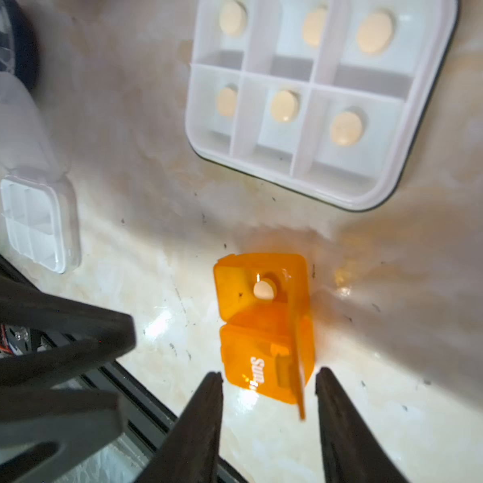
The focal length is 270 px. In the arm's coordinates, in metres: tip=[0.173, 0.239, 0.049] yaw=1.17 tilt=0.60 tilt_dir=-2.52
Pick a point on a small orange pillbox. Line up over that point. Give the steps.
Small orange pillbox: pixel (259, 347)
Going straight down, the gripper lands at: (296, 361)
Error right in the image ≈ -0.016 m
Error up in the image ≈ 0.002 m
Image right, in the arm's axes = (cos(yaw), sin(yaw)) = (cos(1.17), sin(1.17)) = (0.390, 0.921)
Image up, in the arm's axes = (-sin(yaw), cos(yaw)) = (-0.921, 0.390)
Move = error right * image right + error up * image up = -0.016 * (0.390, 0.921) + 0.002 * (-0.921, 0.390) = (-0.008, -0.014) m
Goal = tip + move = (0.173, 0.239) + (-0.008, -0.014) = (0.165, 0.225) m
Distance to move = sqrt((-0.008)^2 + (-0.014)^2) = 0.016 m
Lined up before moving (within 0.02 m)? 0.016 < 0.02, so yes
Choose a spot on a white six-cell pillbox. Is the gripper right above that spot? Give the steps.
White six-cell pillbox: pixel (314, 81)
Going straight down, the gripper lands at: (296, 361)
Error right in the image ≈ 0.005 m
Error up in the image ≈ 0.099 m
Image right, in the arm's axes = (cos(yaw), sin(yaw)) = (cos(1.17), sin(1.17)) = (0.390, 0.921)
Image up, in the arm's axes = (-sin(yaw), cos(yaw)) = (-0.921, 0.390)
Move = error right * image right + error up * image up = 0.005 * (0.390, 0.921) + 0.099 * (-0.921, 0.390) = (-0.089, 0.043) m
Goal = tip + move = (0.173, 0.239) + (-0.089, 0.043) = (0.084, 0.282) m
Distance to move = sqrt((-0.089)^2 + 0.043^2) = 0.099 m
Lined up (within 0.02 m)? 0.099 >= 0.02, so no
